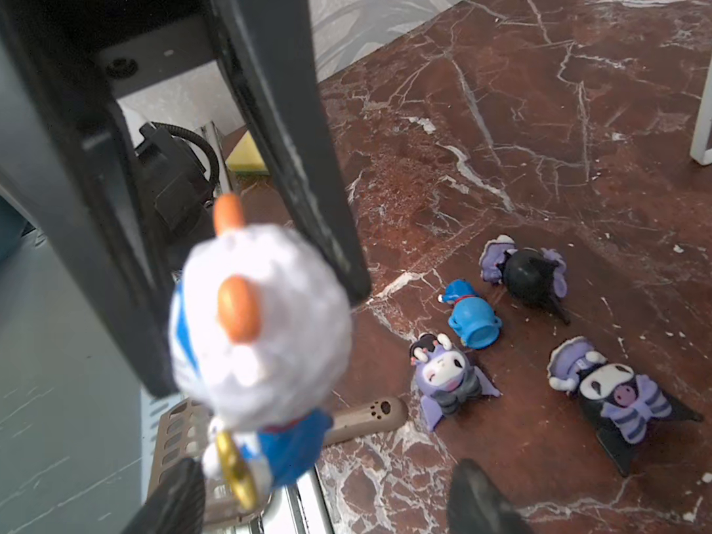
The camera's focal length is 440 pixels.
Q: The small blue toy at (474, 321) stays put; if you carried the white-headed toy at (259, 308) there, would you move it right or left across the image?
[a] left
[b] right
A: [b] right
Q: Is the white-headed toy at (259, 308) thinner than 60 mm across?
[a] No
[b] Yes
A: [b] Yes
Q: Does sliding the small blue toy at (474, 321) across to the white-headed toy at (259, 308) bring it closer to the camera or take it farther from the camera?
[a] farther
[b] closer
A: [b] closer
